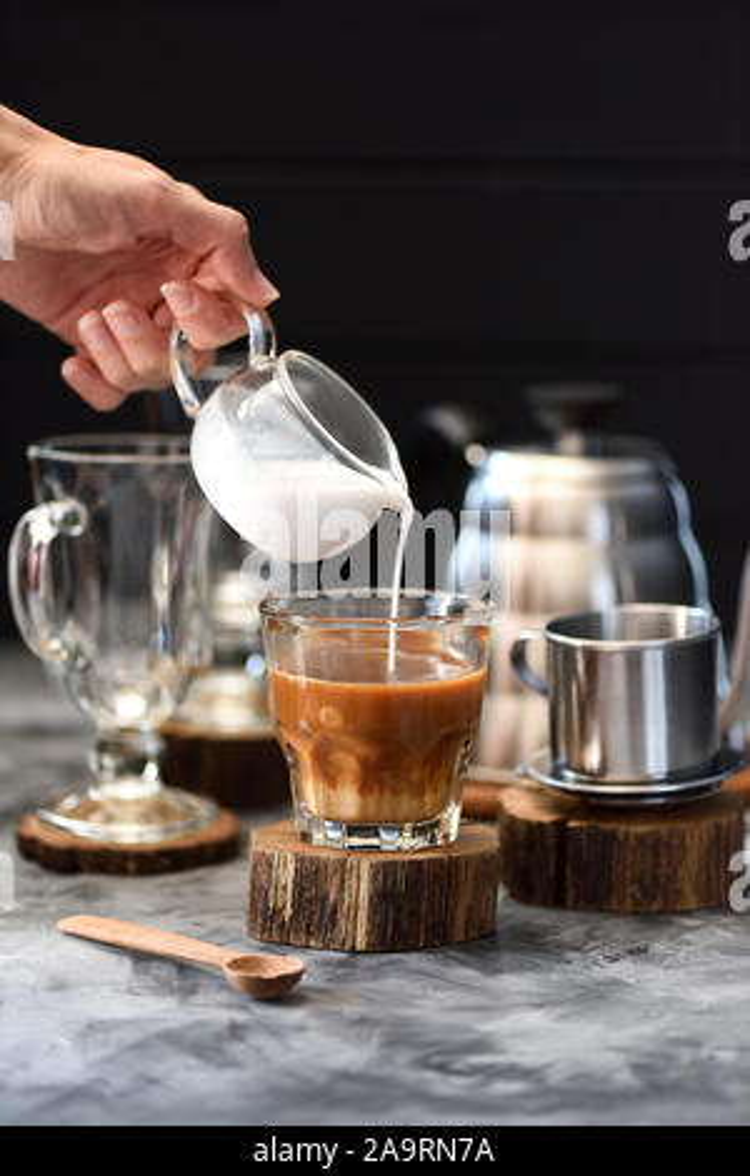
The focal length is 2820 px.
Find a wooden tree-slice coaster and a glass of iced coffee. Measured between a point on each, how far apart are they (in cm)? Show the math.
Wooden tree-slice coaster: at (371, 892), depth ≈ 96.8 cm
Glass of iced coffee: at (376, 711), depth ≈ 97.3 cm
Difference in the image plane ≈ 6.2 cm
Depth difference = 97.3 - 96.8 = 0.5 cm
Straight-line distance = sqrt(difference in the image plane^2 + depth difference^2) = sqrt(6.2^2 + 0.5^2) = 6.2 cm
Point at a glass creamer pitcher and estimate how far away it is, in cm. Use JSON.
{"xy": [288, 451], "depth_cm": 96.1}
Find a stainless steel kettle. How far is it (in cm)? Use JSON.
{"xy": [571, 541], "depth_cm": 118.1}
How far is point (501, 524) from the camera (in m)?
1.190
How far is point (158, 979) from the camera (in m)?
0.947
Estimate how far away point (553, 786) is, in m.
1.026
